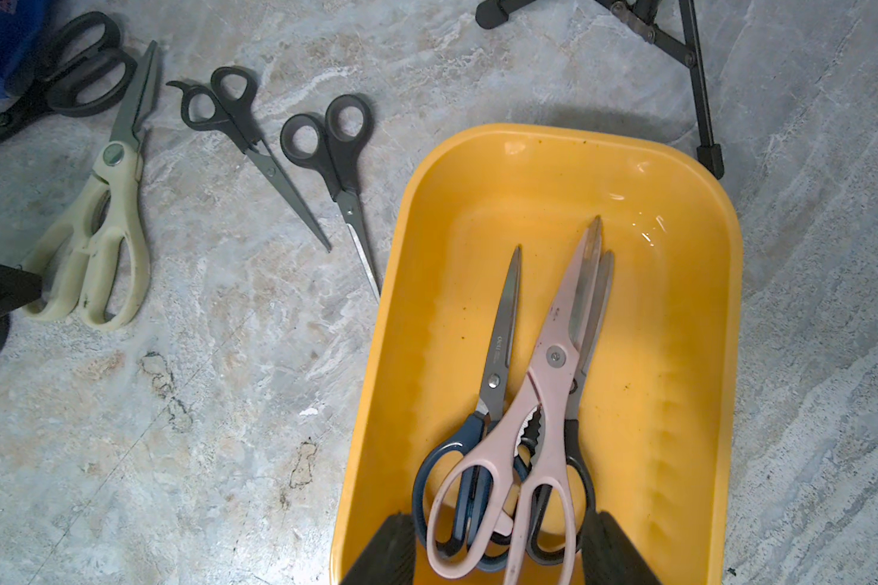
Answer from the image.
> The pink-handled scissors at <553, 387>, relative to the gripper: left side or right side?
right
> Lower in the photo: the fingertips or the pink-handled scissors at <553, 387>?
the fingertips
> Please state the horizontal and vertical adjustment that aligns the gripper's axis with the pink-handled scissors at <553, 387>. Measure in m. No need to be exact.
0.03 to the right / 0.05 down
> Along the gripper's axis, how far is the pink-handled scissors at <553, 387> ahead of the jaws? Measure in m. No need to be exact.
0.12
